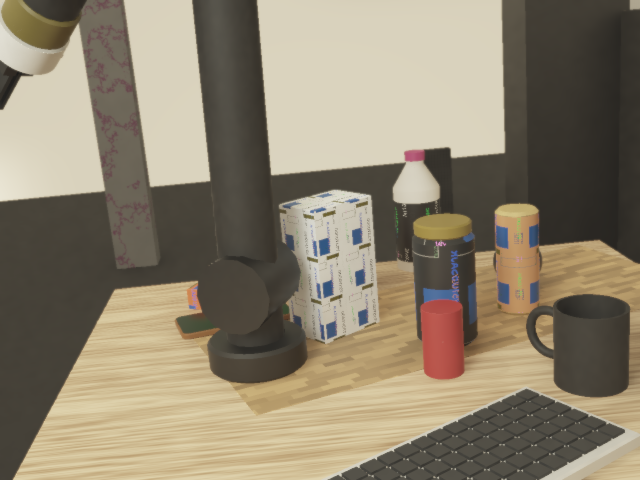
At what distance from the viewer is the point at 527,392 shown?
784mm

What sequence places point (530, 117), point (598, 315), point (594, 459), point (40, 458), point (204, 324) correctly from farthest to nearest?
point (530, 117) → point (204, 324) → point (598, 315) → point (40, 458) → point (594, 459)

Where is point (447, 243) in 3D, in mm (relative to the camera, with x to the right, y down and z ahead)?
(142, 4, 900)

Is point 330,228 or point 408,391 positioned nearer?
point 408,391

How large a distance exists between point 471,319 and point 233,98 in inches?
14.52

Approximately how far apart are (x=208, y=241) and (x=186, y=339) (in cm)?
301.6

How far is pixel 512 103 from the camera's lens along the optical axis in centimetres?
316.6

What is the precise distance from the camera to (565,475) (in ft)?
2.13

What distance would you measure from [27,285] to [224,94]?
3.00 m

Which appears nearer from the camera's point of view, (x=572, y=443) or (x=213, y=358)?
(x=572, y=443)

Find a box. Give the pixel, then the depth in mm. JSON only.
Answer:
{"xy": [332, 263], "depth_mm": 968}

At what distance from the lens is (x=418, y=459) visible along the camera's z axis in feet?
2.25

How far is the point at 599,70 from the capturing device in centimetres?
298.2

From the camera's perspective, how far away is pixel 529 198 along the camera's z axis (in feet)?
10.14

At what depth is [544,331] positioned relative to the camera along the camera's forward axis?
965mm

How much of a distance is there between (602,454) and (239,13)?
1.745 feet

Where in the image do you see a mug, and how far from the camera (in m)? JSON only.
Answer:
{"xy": [587, 343], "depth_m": 0.786}

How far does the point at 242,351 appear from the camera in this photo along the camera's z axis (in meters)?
0.89

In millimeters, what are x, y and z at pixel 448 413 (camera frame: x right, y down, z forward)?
(126, 170, 792)
